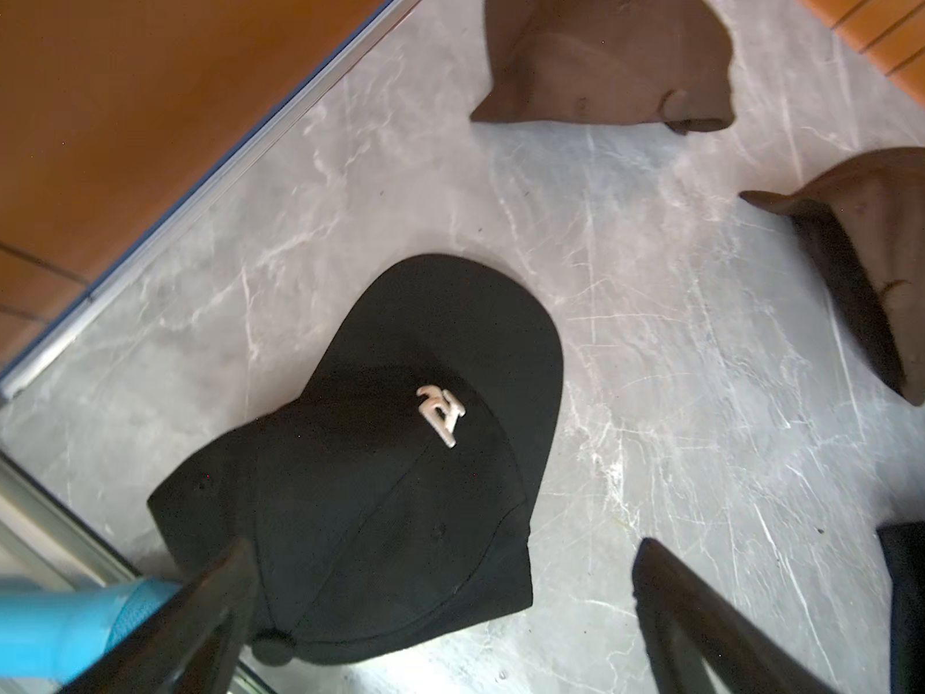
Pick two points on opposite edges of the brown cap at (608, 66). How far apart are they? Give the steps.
Physical size ≈ 16.8 cm
Edge pixels: (490, 66), (728, 66)
Size in pixels = 728 - 490 = 238 px
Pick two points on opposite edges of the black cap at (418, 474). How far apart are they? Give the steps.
Physical size ≈ 22.3 cm
Edge pixels: (253, 631), (559, 341)
Size in pixels = √((559 - 253)² + (631 - 341)²) = 422 px
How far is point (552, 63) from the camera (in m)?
0.245
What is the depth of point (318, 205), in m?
0.283
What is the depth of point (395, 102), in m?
0.305
